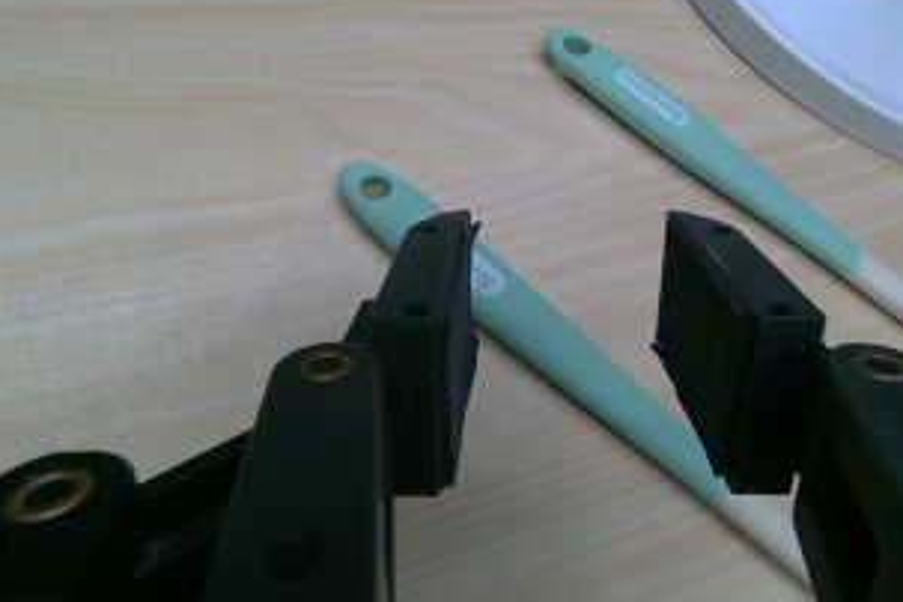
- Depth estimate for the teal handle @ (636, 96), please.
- 179 millimeters
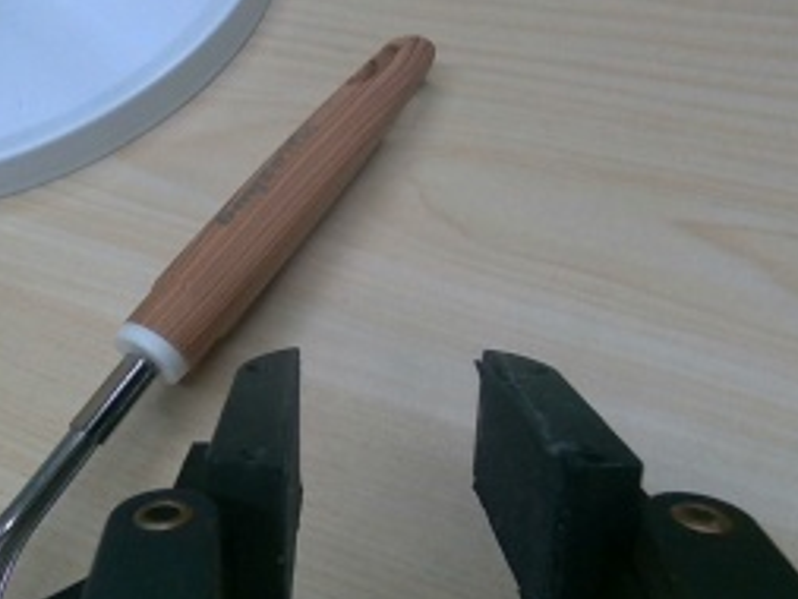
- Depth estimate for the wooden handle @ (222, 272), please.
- 154 millimeters
